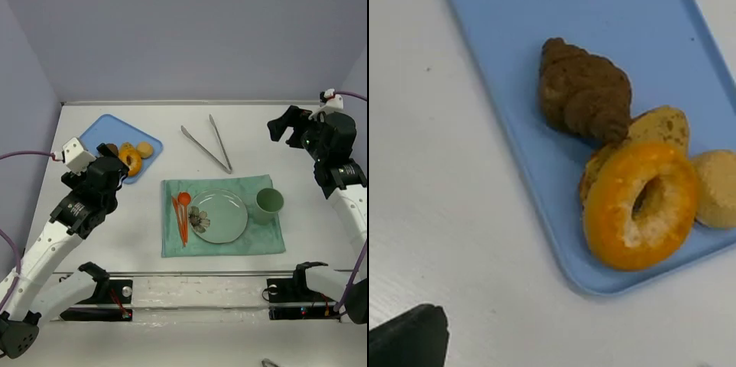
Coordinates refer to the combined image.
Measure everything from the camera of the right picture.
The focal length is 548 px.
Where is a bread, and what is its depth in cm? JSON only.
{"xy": [725, 186], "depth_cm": 42.4}
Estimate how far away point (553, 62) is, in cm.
40.0
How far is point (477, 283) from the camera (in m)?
0.374
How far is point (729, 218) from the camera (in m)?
0.429
